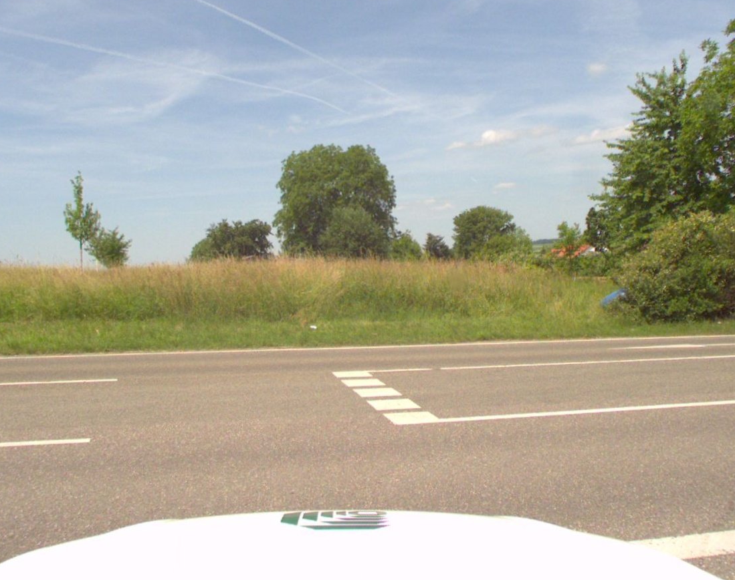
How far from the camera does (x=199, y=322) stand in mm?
13595

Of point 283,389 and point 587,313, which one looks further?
point 587,313

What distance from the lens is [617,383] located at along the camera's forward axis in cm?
839

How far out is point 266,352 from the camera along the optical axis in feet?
37.5

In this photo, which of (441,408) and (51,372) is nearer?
(441,408)

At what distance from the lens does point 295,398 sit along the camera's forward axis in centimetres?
737

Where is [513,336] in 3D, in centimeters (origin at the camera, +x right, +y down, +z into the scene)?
(299, 93, 1380)

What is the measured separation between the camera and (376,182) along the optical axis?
2882 inches

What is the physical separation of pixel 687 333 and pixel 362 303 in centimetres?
713

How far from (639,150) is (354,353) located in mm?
19641

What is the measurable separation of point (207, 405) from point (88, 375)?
2782 millimetres

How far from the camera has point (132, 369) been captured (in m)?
9.23

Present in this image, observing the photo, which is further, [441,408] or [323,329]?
[323,329]

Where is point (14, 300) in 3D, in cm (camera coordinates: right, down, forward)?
(-749, 21, 1322)

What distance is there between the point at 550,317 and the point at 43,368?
1140 cm

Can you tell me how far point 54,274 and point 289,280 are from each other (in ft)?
17.5

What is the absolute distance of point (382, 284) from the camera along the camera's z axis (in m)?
16.4

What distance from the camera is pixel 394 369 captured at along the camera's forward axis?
30.0ft

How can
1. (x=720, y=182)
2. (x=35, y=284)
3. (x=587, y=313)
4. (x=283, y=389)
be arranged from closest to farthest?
(x=283, y=389), (x=35, y=284), (x=587, y=313), (x=720, y=182)

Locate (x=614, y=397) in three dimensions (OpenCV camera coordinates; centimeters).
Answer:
(276, 119, 760)

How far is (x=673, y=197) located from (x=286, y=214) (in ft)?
180

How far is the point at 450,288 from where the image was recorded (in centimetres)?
1626

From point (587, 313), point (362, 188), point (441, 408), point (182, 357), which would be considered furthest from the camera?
point (362, 188)
